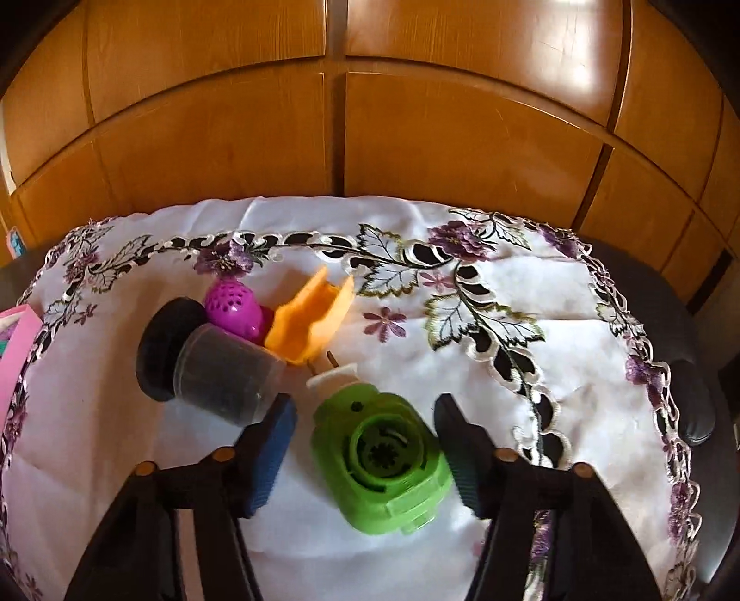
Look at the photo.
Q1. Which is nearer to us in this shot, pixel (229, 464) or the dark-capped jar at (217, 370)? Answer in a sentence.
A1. Of pixel (229, 464) and the dark-capped jar at (217, 370), the lower depth value goes to pixel (229, 464).

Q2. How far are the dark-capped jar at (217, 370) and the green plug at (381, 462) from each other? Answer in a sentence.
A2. The real-world distance between the dark-capped jar at (217, 370) and the green plug at (381, 462) is approximately 7.8 centimeters.

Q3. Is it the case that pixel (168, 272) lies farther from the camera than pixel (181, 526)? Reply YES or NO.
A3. YES

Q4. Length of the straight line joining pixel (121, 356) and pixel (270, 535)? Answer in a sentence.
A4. The real-world distance between pixel (121, 356) and pixel (270, 535) is approximately 15.6 centimeters.

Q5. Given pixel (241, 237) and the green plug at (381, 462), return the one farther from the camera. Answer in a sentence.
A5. Of pixel (241, 237) and the green plug at (381, 462), the more distant from the viewpoint is pixel (241, 237).

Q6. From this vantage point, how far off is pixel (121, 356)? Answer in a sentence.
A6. Pixel (121, 356) is at a depth of 14.6 centimeters.

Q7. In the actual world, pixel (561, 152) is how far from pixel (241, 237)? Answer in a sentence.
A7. The segment joining pixel (561, 152) and pixel (241, 237) has a length of 41.6 centimeters.

